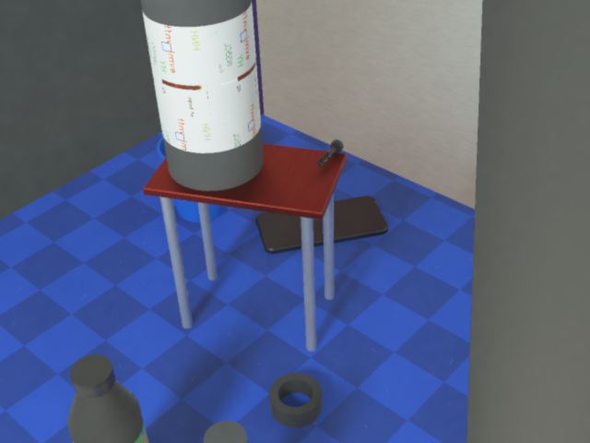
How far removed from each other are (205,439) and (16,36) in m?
0.75

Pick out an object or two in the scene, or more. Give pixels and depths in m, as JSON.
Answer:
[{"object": "bolt", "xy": [335, 149], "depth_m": 0.749}, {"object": "phone", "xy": [347, 225], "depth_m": 0.944}]

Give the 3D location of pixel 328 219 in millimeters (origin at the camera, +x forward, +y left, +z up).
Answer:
(793, -33, 2)

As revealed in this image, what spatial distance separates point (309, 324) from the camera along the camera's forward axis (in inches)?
30.72

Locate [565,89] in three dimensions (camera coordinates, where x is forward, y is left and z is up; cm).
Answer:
(19.2, -6.4, 3.1)

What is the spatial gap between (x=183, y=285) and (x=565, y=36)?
2.120ft

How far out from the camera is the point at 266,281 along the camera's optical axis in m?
0.89

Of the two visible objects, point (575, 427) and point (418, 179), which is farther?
point (418, 179)

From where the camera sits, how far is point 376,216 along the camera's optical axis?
955 millimetres

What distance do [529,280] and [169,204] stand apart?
534 millimetres

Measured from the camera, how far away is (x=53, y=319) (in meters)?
0.85

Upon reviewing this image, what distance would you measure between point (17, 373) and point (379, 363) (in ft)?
1.16

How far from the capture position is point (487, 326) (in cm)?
26.6

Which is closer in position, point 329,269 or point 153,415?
point 153,415

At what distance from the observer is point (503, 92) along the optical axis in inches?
8.25

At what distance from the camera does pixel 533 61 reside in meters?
0.20

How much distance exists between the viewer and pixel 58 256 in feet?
3.06

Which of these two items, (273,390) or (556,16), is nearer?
(556,16)
